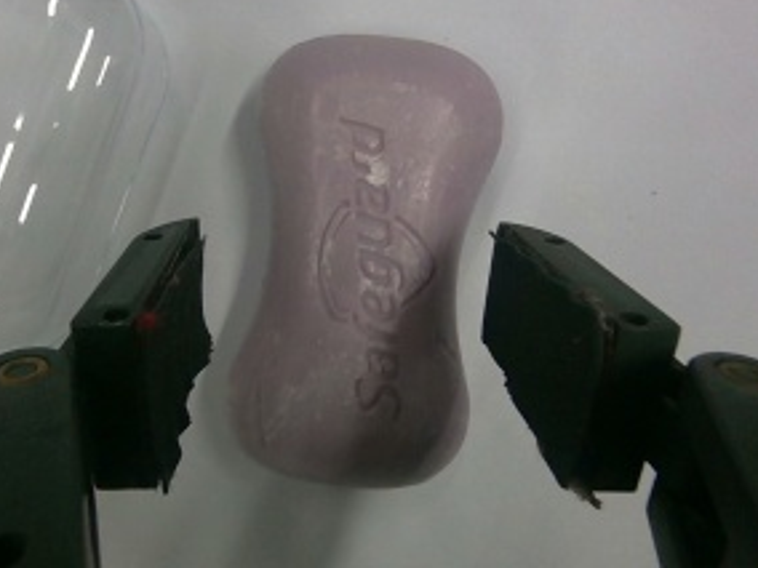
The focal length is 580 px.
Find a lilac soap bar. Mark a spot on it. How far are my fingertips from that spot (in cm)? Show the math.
Where the fingertips would meet: at (343, 286), depth ~ 11.4 cm
Lilac soap bar: at (383, 108), depth ~ 10.8 cm
Ahead = object depth - fingertip depth = 10.8 - 11.4 = -0.6 cm
Right of the fingertips ~ 0.7 cm
Down from the fingertips ~ -3.4 cm
Straight-line distance = sqrt(ahead**2 + right**2 + down**2) = sqrt((-0.6)**2 + 0.7**2 + (-3.4)**2) = 3.5 cm
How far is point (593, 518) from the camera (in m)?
0.139
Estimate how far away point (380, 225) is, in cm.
10.9
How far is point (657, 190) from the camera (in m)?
0.137
